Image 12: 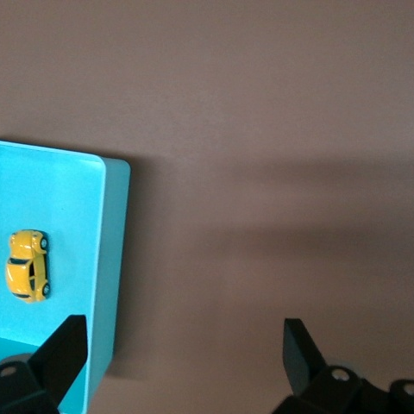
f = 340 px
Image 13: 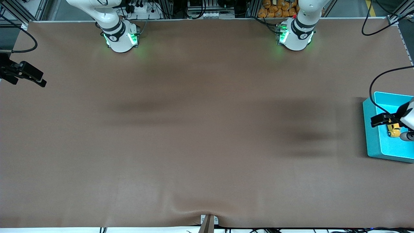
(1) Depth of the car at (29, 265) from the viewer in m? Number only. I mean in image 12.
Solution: 0.454
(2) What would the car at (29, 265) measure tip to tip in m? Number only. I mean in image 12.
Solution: 0.102
